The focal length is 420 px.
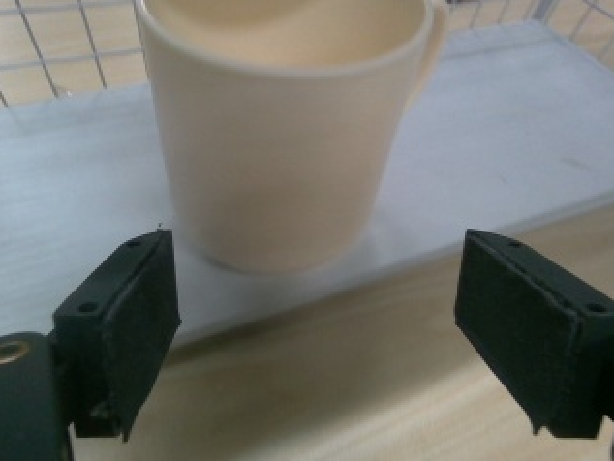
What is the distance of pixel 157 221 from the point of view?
176 mm

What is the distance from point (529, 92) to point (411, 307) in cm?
17.0

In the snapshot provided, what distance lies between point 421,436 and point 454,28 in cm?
29.1

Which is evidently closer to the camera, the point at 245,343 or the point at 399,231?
the point at 245,343

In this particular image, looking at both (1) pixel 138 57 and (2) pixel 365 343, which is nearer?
(2) pixel 365 343

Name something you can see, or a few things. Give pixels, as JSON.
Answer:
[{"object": "cream mug", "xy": [285, 144]}]

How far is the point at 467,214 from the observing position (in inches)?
7.81

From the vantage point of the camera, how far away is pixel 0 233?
0.163 metres

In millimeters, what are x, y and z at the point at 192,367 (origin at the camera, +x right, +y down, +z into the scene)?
(-43, 51, 155)

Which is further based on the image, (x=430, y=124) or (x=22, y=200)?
(x=430, y=124)

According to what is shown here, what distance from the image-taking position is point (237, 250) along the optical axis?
15.6 cm

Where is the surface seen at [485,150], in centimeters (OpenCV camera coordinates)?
(9.3, -4.2, 22.8)

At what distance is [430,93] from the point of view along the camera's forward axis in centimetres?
25.2

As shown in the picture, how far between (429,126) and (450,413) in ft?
0.475

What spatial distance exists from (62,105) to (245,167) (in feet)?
0.499

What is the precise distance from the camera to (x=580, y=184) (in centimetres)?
22.1

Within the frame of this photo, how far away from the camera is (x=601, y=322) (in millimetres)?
68

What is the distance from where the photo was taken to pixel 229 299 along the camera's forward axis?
0.517 ft
